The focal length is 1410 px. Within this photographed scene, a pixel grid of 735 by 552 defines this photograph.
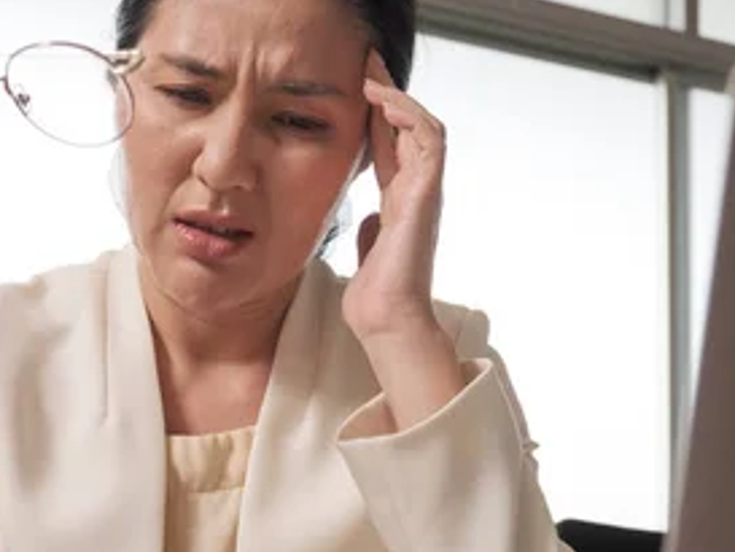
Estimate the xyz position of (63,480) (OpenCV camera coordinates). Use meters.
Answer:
(-0.25, 0.17, 1.12)

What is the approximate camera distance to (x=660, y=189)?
12.2ft

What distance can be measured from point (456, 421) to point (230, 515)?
11.5 inches

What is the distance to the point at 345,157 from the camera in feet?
4.08

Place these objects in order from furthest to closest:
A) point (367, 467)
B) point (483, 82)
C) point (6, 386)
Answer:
1. point (483, 82)
2. point (6, 386)
3. point (367, 467)

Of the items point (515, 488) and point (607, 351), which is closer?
point (515, 488)

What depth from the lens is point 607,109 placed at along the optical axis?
3.71 metres

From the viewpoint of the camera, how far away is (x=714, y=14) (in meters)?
3.84

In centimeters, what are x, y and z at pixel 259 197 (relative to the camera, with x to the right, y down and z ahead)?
(-9, -7, 120)

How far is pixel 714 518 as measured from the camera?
0.36 metres

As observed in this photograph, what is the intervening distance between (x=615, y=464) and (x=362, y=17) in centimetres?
247

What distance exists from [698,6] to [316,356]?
2.78 m

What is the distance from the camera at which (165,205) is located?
1201mm

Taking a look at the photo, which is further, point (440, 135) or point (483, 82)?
point (483, 82)

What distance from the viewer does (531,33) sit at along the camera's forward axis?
11.5 ft

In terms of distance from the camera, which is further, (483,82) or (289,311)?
(483,82)

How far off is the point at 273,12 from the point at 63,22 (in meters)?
1.89

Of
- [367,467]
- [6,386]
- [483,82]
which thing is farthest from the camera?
[483,82]

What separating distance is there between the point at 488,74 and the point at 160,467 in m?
2.53

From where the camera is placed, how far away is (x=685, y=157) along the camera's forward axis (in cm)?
375

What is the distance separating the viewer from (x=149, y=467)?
1119mm

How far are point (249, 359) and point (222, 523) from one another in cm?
19

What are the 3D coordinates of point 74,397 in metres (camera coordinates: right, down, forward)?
(-0.25, 0.10, 1.17)
